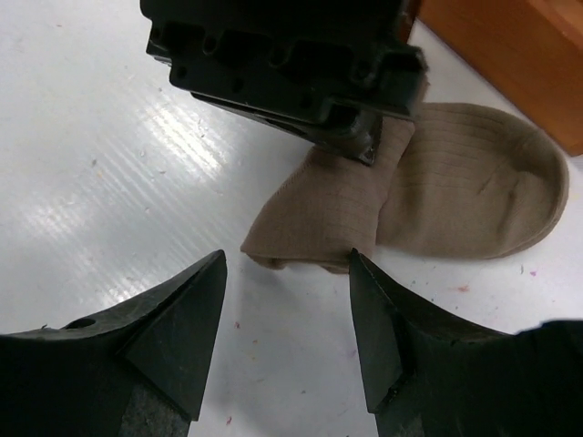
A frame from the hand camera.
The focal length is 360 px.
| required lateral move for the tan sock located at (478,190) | right |
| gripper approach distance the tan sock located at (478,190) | 48 mm |
